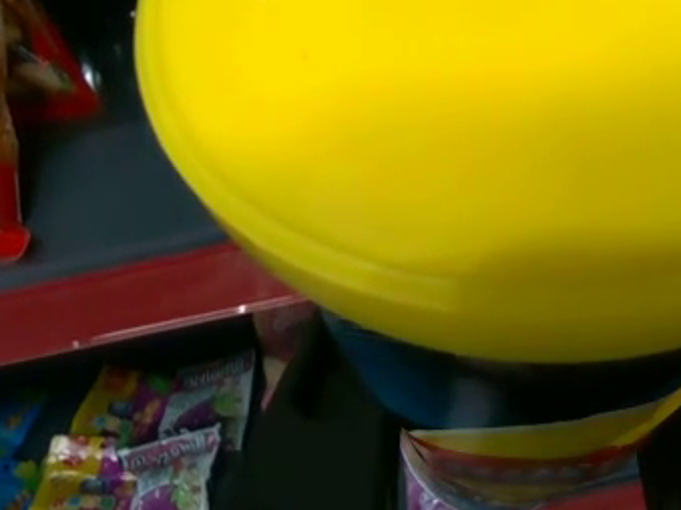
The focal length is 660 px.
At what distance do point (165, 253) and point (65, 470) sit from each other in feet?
1.68

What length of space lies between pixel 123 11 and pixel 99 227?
24.2 centimetres

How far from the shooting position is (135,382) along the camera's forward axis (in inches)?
32.14

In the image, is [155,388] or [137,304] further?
[155,388]

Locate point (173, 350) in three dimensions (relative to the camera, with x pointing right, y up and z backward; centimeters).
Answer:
(-19.5, -11.5, -83.1)

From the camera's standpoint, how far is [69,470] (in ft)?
2.47

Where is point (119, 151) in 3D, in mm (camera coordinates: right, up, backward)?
(-136, 66, -440)

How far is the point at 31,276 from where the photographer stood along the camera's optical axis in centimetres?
36.9

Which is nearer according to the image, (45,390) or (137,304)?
(137,304)

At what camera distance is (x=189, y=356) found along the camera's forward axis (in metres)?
0.83

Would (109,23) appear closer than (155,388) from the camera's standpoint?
Yes

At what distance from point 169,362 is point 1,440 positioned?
0.19 metres

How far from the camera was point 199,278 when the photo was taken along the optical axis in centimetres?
34.0

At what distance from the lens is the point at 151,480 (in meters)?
0.70

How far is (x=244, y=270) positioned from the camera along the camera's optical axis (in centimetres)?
33.4

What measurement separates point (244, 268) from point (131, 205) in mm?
93

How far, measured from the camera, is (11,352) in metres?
0.38

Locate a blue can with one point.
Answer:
(549, 93)
